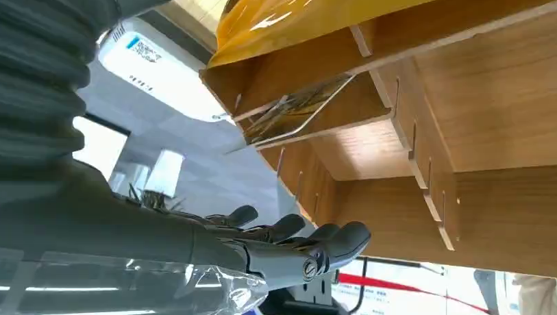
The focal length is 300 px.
Are the camera and pixel (x=360, y=64) separated by more than 30 centimeters? (Y/N)
N
If I'm looking through this camera, how far away is the box at (x=469, y=97) (centimeters)?
Close to 15.8 centimeters.
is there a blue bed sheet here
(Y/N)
N
